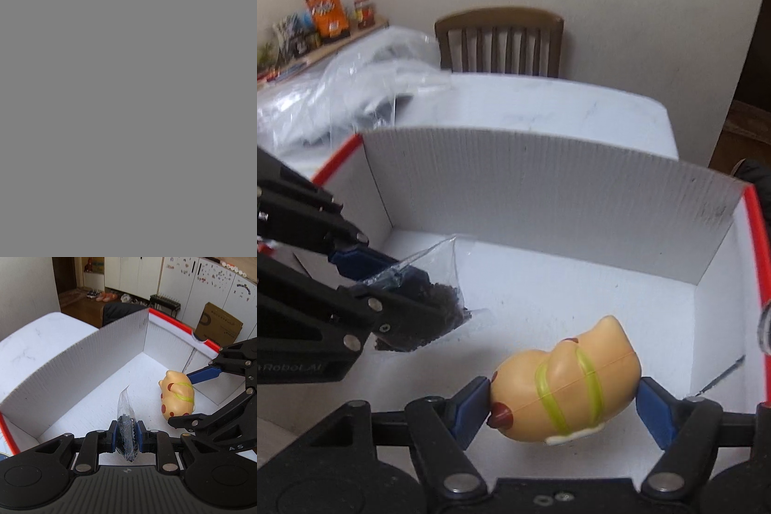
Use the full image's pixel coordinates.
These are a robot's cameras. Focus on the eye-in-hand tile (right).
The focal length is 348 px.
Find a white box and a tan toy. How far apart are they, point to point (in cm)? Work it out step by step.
White box: at (554, 190), depth ≈ 22.6 cm
Tan toy: at (569, 389), depth ≈ 12.9 cm
Offset across the image ≈ 11.0 cm
Depth offset = 22.6 - 12.9 = 9.7 cm
Distance = √(offset across the image² + depth offset²) = √(11.0² + 9.7²) = 14.7 cm
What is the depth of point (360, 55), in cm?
25.4
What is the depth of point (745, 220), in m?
0.18
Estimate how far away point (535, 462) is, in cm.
19.5
